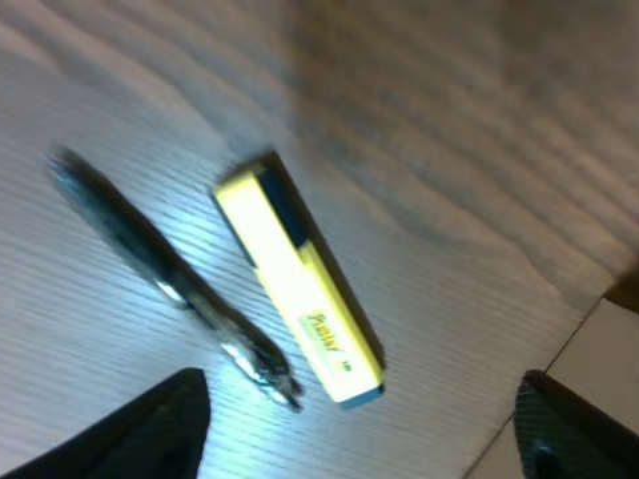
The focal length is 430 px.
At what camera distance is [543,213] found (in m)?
0.175

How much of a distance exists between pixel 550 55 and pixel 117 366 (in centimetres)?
22.0

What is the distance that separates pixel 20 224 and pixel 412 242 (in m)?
0.153

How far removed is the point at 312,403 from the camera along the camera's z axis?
0.697 ft

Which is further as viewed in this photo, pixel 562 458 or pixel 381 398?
pixel 381 398

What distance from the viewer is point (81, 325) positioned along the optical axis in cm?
19.2

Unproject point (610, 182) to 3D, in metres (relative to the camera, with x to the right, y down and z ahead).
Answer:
(0.122, -0.024, 0.171)

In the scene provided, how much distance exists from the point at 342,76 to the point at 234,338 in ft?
0.378

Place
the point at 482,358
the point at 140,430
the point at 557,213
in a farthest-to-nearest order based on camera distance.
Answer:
the point at 482,358 → the point at 557,213 → the point at 140,430

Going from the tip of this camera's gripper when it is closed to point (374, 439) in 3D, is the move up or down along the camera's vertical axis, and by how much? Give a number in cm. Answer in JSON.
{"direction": "down", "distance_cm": 7.1}

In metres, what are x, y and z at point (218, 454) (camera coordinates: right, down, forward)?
(-0.050, 0.109, 0.223)

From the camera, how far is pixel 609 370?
17.2cm

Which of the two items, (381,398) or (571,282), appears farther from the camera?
(381,398)

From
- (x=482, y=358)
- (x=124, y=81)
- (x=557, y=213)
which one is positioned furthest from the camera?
(x=482, y=358)

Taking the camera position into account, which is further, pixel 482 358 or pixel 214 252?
pixel 482 358

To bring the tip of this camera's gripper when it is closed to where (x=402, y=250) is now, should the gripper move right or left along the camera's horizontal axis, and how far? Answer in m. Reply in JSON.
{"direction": "right", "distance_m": 0.028}

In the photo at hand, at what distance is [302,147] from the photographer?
6.44 inches

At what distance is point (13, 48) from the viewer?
15.0cm

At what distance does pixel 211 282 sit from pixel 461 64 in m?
0.130

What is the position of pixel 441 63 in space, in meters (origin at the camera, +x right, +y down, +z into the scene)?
(0.044, -0.064, 0.152)

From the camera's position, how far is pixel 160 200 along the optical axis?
17.1 cm

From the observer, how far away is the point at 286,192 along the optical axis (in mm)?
169

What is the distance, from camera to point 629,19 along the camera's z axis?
14.7 centimetres

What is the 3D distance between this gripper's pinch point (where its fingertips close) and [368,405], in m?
0.129

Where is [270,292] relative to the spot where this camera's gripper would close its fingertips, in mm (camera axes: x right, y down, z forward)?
(-27, -13, 78)

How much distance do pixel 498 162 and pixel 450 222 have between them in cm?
3.1
